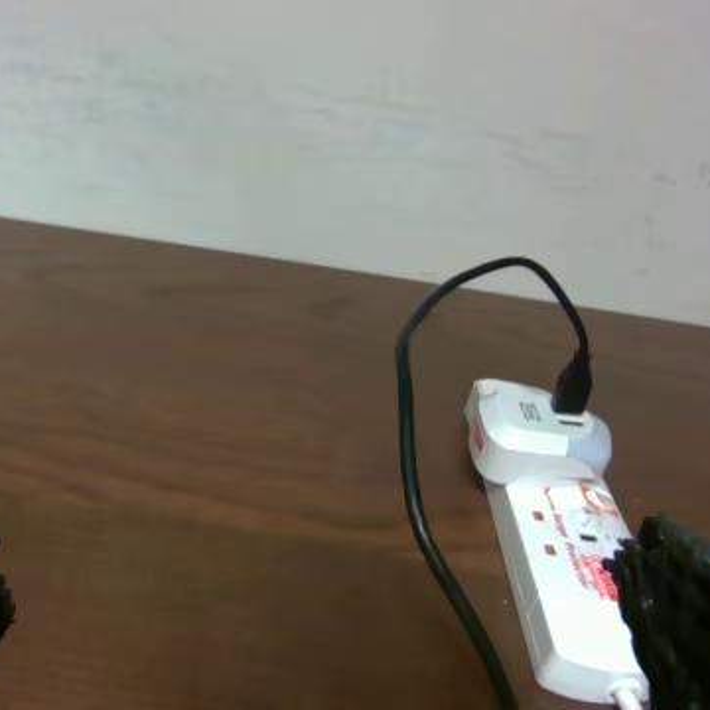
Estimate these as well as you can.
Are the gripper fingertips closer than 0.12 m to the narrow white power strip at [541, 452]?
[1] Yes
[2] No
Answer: [2]
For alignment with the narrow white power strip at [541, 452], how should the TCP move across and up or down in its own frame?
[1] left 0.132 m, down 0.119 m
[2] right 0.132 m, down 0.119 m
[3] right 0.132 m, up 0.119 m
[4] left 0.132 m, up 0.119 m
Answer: [2]
